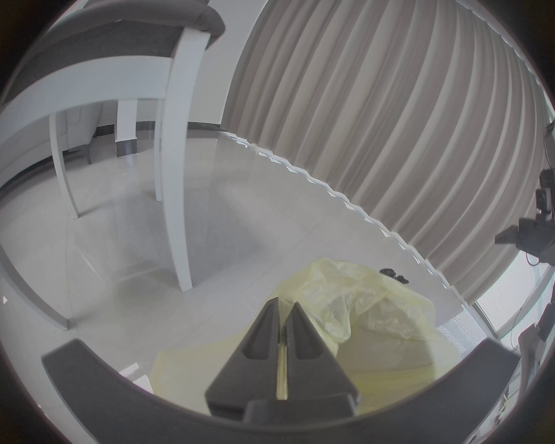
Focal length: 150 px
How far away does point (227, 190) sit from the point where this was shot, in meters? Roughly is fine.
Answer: 0.68 m
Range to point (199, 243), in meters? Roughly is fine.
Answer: 0.41 m
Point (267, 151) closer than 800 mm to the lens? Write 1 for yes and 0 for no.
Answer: 0
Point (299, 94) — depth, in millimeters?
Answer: 1078 mm
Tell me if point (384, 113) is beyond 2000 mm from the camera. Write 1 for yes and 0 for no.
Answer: 0
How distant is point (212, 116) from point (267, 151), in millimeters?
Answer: 917 mm
